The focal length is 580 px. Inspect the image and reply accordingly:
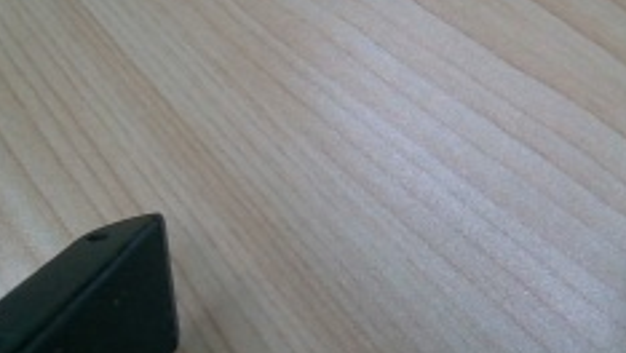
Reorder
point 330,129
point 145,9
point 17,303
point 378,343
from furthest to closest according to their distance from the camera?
point 145,9 → point 330,129 → point 378,343 → point 17,303

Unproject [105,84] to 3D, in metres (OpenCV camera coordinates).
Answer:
(-0.043, -0.019, 0.130)

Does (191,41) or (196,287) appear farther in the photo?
(191,41)

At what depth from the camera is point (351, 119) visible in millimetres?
120

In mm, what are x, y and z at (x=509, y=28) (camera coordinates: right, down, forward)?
(45, -34, 128)

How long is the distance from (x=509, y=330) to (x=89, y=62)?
0.10 m

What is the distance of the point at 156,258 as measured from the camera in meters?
0.08

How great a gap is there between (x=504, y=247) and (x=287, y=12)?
0.07m

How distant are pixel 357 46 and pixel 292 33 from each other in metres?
0.01

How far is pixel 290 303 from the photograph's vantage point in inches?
4.02

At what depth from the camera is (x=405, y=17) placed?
13.2 cm

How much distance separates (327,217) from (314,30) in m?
0.05

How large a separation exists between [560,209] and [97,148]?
91 mm

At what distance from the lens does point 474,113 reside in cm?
11.8

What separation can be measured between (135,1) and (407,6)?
6.3 cm

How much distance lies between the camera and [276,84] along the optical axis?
0.13m

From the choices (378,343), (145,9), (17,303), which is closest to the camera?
(17,303)

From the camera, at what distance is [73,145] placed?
123mm

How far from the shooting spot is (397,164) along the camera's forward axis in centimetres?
11.4

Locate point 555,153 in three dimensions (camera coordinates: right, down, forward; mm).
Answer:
(48, -5, 111)

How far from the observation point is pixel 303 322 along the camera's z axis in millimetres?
100

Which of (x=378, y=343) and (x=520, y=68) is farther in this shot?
(x=520, y=68)

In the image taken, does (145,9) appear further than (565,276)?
Yes
